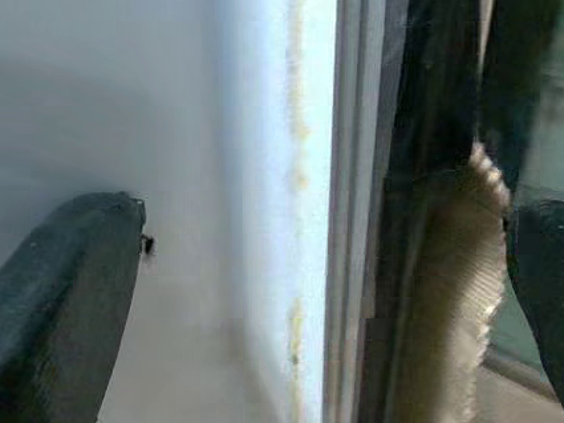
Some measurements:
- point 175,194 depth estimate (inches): 4.5
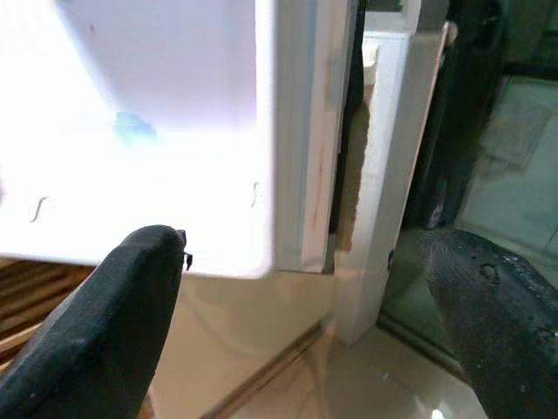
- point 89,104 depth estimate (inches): 11.4
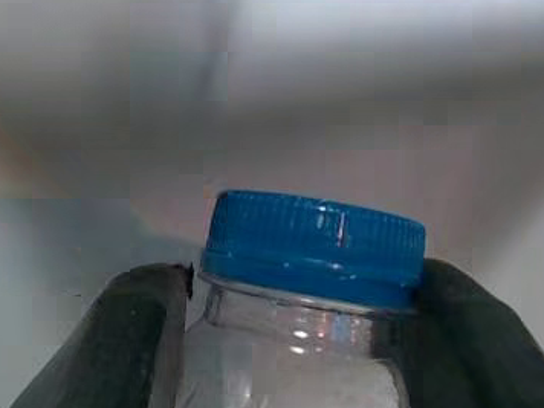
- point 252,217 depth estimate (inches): 3.4
